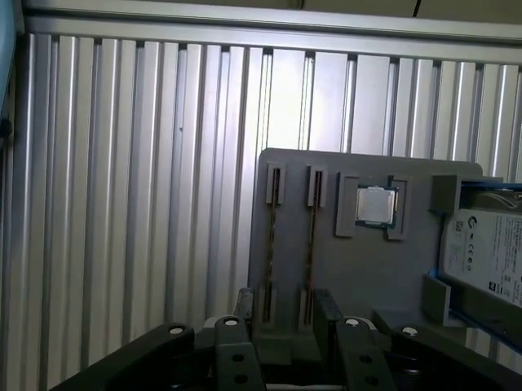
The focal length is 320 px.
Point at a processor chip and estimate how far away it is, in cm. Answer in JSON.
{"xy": [376, 201], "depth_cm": 28.7}
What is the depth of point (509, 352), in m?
0.308
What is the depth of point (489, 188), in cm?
23.7
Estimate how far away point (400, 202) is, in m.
0.285
